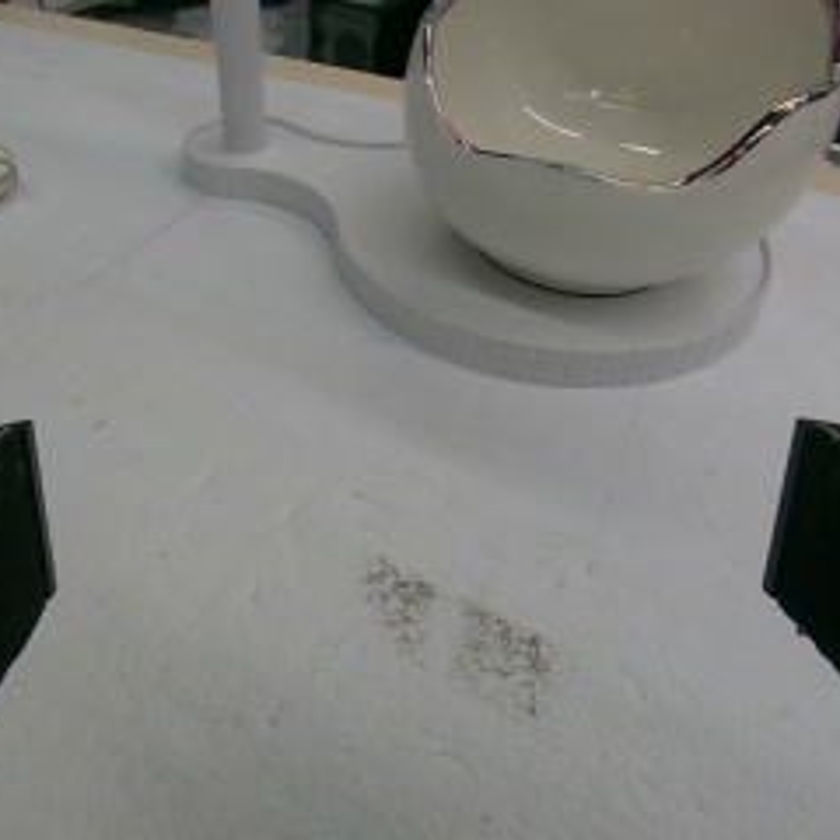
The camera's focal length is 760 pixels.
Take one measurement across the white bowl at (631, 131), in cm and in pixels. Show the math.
True size ≈ 11.9 cm
Edge pixels: (411, 147), (827, 147)
Size in the image = 827 − 411 = 416 px
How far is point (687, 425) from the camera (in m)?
0.235
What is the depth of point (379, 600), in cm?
19.1
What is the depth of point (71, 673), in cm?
17.7
